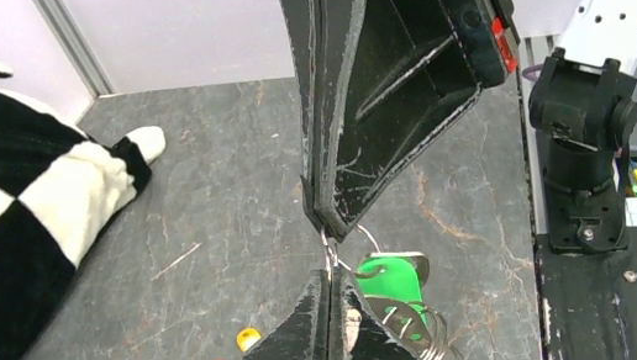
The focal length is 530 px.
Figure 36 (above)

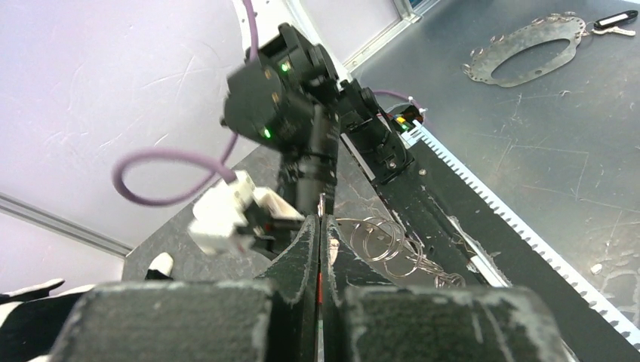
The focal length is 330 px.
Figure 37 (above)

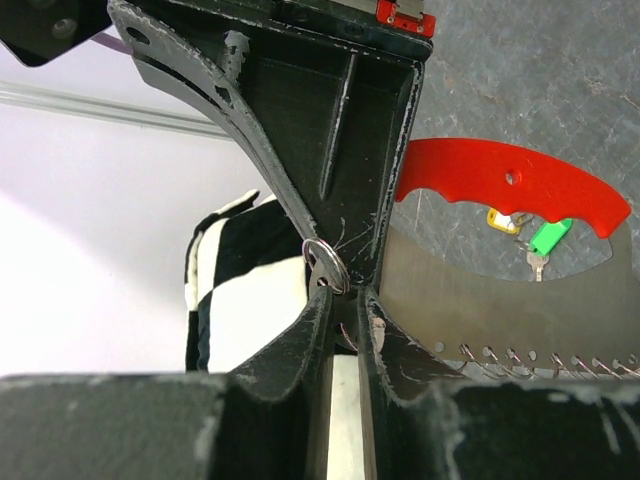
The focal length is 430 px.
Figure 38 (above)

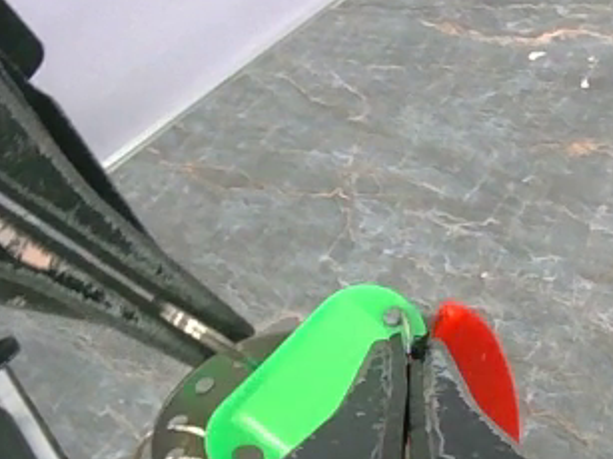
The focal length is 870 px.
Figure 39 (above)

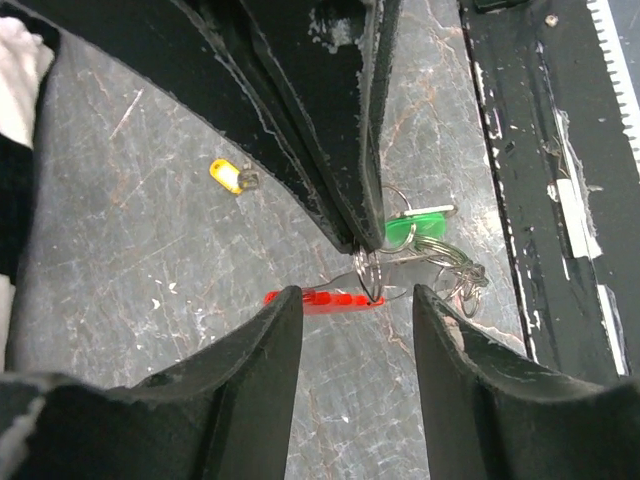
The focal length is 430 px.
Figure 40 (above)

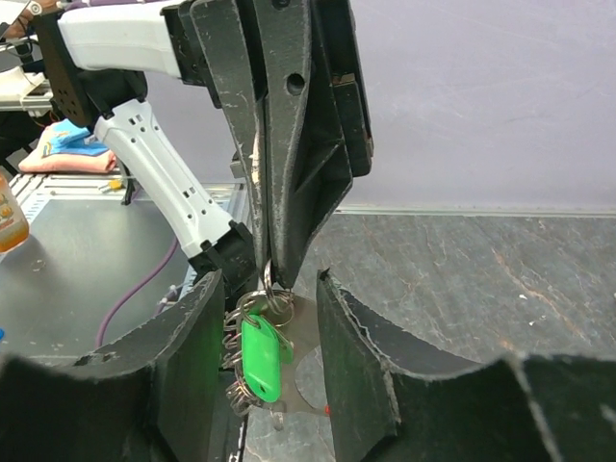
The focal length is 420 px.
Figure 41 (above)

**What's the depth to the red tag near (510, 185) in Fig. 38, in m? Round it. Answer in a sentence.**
From the look of it, the red tag near (510, 185) in Fig. 38 is 0.17 m from the camera.

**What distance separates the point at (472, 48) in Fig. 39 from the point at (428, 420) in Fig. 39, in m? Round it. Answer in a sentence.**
distance from the point at (472, 48) in Fig. 39 to the point at (428, 420) in Fig. 39 is roughly 0.52 m

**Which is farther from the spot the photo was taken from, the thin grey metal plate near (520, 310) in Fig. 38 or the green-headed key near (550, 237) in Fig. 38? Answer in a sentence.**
From the camera's viewpoint, the farther of the thin grey metal plate near (520, 310) in Fig. 38 and the green-headed key near (550, 237) in Fig. 38 is the green-headed key.

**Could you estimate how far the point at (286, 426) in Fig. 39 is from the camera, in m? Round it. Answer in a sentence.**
The camera depth at the point at (286, 426) in Fig. 39 is 0.15 m.

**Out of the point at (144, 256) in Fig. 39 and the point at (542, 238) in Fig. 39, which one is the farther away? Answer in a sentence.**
Of the point at (144, 256) in Fig. 39 and the point at (542, 238) in Fig. 39, the one sitting further away is the point at (542, 238) in Fig. 39.

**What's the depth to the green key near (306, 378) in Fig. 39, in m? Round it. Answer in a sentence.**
The depth of the green key near (306, 378) in Fig. 39 is 0.15 m.

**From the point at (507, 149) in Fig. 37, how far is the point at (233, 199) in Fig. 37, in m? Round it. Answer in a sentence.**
Between the point at (507, 149) in Fig. 37 and the point at (233, 199) in Fig. 37, the distance is 0.41 m.

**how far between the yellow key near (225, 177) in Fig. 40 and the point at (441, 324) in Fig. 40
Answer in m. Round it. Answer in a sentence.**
Measured in 3D, the distance from the yellow key near (225, 177) in Fig. 40 to the point at (441, 324) in Fig. 40 is 0.39 m.

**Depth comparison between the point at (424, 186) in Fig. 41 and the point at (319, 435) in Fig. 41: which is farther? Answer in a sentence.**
Of the point at (424, 186) in Fig. 41 and the point at (319, 435) in Fig. 41, the one farther from the camera is the point at (424, 186) in Fig. 41.

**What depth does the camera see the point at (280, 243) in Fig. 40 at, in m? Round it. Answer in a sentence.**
The z-distance from the camera to the point at (280, 243) in Fig. 40 is 0.43 m.

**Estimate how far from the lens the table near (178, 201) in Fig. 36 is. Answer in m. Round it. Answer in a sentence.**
Relative to the camera, the table near (178, 201) in Fig. 36 sits at a depth of 0.70 m.

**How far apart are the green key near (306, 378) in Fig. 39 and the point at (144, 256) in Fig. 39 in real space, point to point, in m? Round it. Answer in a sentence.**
Between the green key near (306, 378) in Fig. 39 and the point at (144, 256) in Fig. 39, the distance is 0.04 m.

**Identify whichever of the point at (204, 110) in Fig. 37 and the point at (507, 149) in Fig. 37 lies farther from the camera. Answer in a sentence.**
Between the point at (204, 110) in Fig. 37 and the point at (507, 149) in Fig. 37, the more distant from the lens is the point at (204, 110) in Fig. 37.

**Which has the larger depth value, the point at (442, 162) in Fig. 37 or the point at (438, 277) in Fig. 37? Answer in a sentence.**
Between the point at (442, 162) in Fig. 37 and the point at (438, 277) in Fig. 37, the greater distance from the camera belongs to the point at (442, 162) in Fig. 37.

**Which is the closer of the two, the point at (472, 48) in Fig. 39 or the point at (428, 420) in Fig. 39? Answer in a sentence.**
For the point at (472, 48) in Fig. 39 versus the point at (428, 420) in Fig. 39, closer to the camera is the point at (428, 420) in Fig. 39.

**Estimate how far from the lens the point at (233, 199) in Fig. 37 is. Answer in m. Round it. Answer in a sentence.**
The camera is separated from the point at (233, 199) in Fig. 37 by 0.21 m.

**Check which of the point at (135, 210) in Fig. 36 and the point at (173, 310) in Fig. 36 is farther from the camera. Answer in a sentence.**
Between the point at (135, 210) in Fig. 36 and the point at (173, 310) in Fig. 36, the more distant from the lens is the point at (135, 210) in Fig. 36.

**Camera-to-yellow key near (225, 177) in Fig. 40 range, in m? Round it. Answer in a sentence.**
The depth of the yellow key near (225, 177) in Fig. 40 is 0.46 m.

